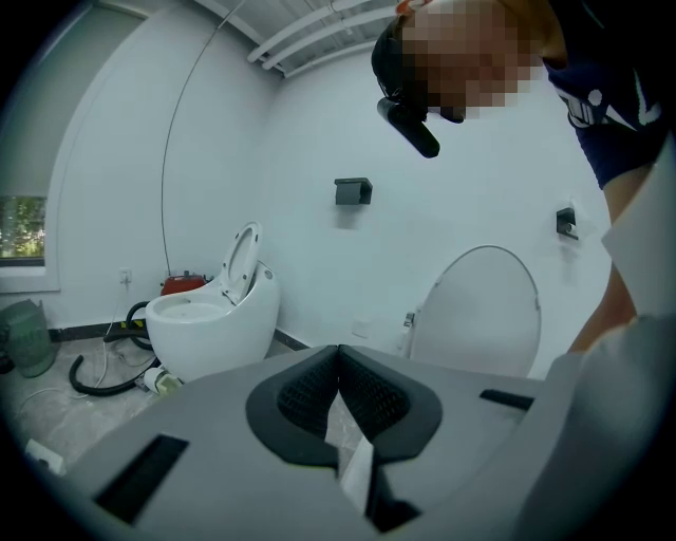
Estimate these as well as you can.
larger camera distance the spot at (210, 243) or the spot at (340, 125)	The spot at (210, 243)
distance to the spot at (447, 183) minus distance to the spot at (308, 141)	-14.4 inches
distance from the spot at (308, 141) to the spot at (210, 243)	44.7 inches
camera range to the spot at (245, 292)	26.4 inches
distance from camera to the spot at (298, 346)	41.7 inches
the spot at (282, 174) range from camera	44.0 inches
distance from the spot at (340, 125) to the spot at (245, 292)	47.6 inches
